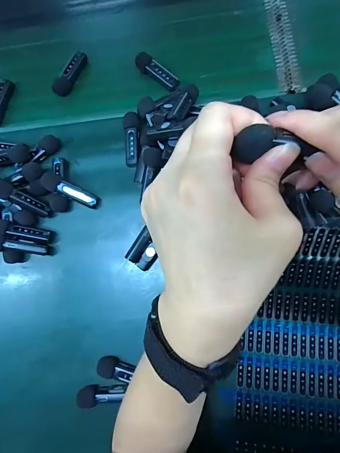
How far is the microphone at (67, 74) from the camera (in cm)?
36.9
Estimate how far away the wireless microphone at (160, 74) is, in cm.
35.3
